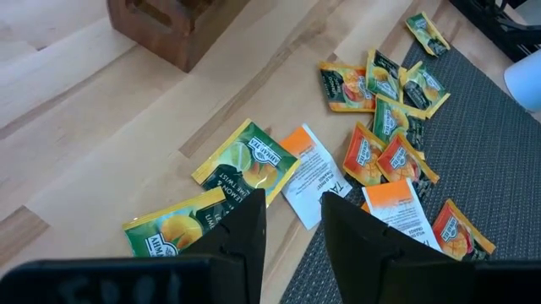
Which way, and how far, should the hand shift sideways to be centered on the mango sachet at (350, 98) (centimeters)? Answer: Something like 7.8cm right.
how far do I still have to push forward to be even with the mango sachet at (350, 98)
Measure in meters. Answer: The mango sachet at (350, 98) is 0.220m ahead.
